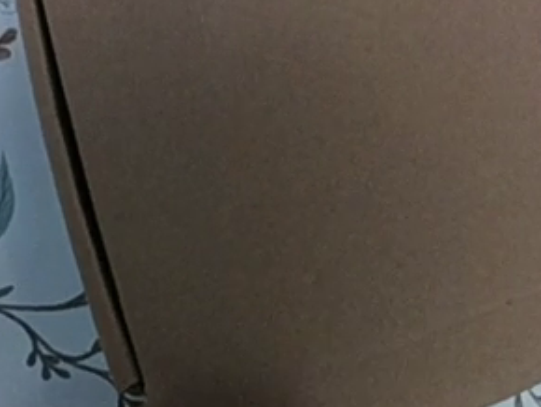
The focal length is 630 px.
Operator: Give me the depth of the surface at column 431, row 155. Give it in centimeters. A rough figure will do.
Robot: 16
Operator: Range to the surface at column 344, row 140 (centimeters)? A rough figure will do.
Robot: 16
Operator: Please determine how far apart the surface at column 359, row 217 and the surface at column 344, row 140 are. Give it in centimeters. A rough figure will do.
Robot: 2
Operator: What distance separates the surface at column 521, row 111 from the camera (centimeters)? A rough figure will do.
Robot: 17
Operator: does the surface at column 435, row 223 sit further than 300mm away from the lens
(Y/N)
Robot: N.
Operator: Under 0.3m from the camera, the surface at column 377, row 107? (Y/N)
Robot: Y.
